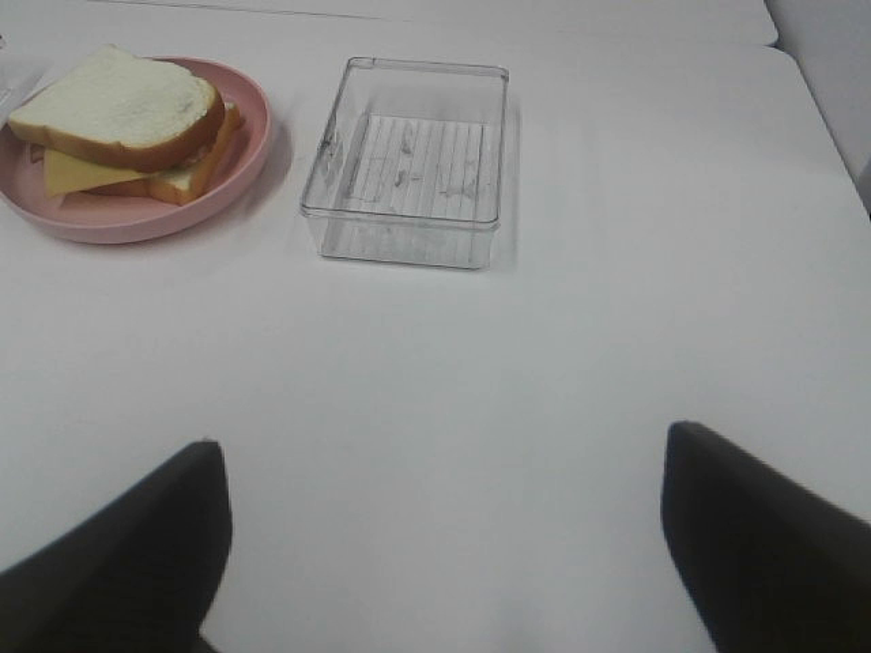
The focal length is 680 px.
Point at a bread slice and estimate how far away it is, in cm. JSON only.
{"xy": [125, 109], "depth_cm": 49.7}
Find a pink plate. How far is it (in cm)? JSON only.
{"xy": [76, 216], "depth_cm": 50.0}
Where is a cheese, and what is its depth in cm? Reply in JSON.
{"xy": [68, 173], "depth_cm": 49.5}
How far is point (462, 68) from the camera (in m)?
0.562
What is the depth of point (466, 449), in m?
0.389
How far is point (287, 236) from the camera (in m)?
0.500
